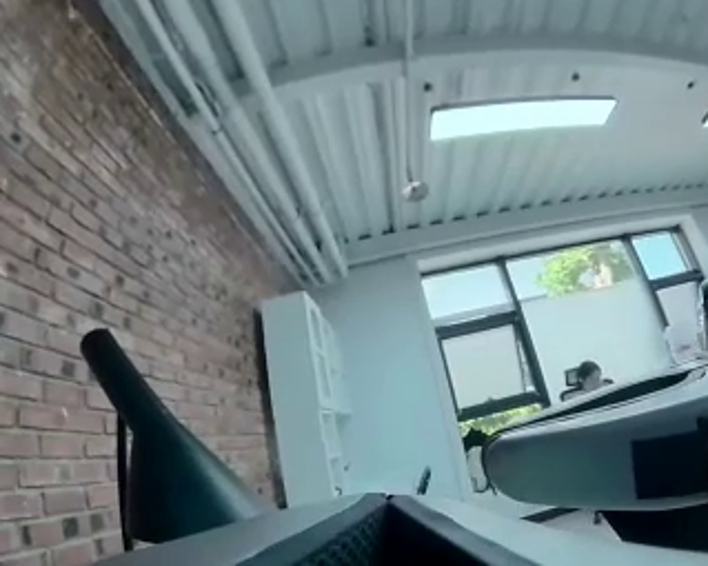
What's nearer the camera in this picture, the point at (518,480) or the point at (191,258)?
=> The point at (518,480).
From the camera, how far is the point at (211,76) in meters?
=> 1.29 meters.
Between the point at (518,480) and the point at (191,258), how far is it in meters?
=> 1.48 meters.
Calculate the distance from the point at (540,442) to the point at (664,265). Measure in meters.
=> 4.82 meters.
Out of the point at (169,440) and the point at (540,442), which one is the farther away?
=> The point at (169,440).
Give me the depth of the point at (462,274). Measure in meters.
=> 3.48 meters.
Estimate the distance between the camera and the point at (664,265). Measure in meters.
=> 3.15 meters.
